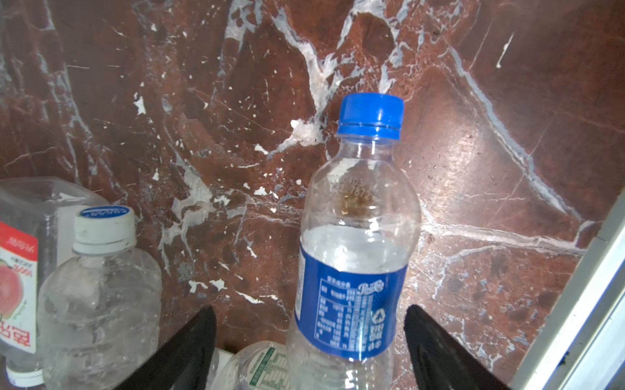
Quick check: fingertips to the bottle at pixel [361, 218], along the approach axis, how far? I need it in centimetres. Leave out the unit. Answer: 2.0
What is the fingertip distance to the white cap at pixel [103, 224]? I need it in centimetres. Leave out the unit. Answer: 14.0
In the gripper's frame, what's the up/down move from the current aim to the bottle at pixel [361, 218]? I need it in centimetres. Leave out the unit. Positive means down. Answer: -3.5
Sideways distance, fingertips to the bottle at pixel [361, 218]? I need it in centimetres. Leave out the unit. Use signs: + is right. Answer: +2.3
